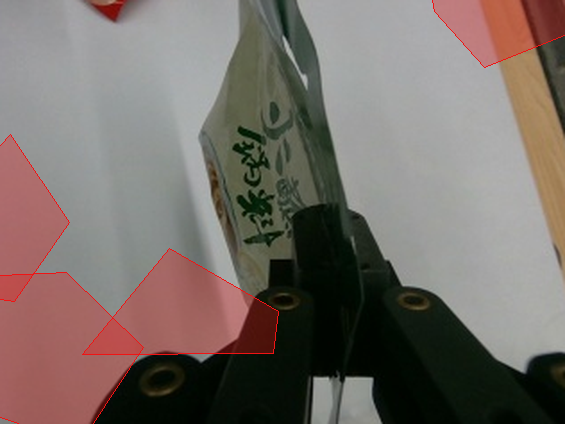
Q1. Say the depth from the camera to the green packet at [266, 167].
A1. It's 140 millimetres away.

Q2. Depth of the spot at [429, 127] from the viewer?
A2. The depth is 371 millimetres.

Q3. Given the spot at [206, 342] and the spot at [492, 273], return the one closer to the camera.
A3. The spot at [206, 342] is the nearer one.

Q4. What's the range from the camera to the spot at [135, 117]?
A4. Approximately 303 millimetres.

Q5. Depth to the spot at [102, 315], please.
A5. Estimated at 271 millimetres.

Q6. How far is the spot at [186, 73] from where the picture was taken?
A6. The depth is 320 millimetres.

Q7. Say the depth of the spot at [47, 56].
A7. Estimated at 295 millimetres.

